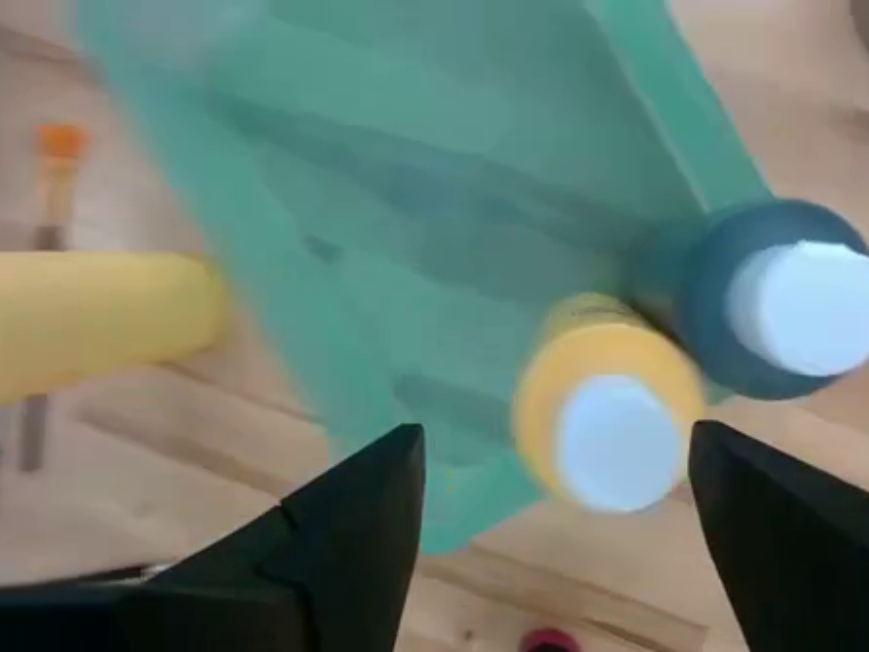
**Question:** Scanning sideways across the image, starting from which edge, left or right, would the dark teal bottle @ <780, 309> turn up later?
**Answer:** left

**Question:** If this photo were rotated 90 degrees clockwise, would the dark teal bottle @ <780, 309> end up nearer the top or bottom?
**Answer:** bottom

